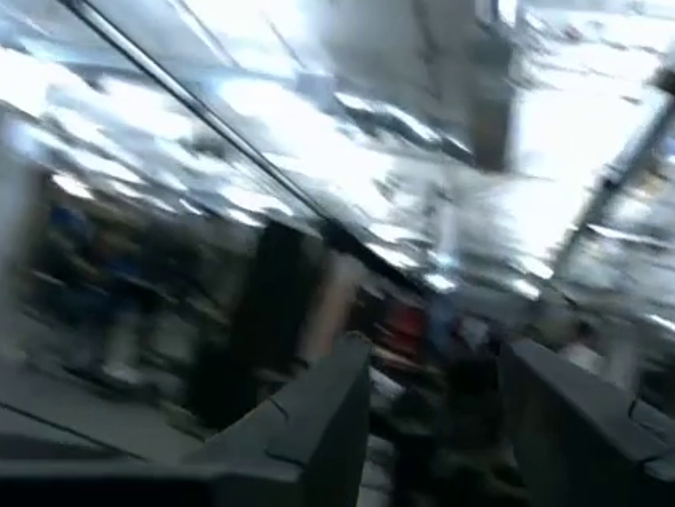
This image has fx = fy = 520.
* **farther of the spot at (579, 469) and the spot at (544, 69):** The spot at (544, 69)
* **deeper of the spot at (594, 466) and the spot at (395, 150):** The spot at (395, 150)
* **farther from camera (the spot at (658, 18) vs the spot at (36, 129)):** The spot at (36, 129)
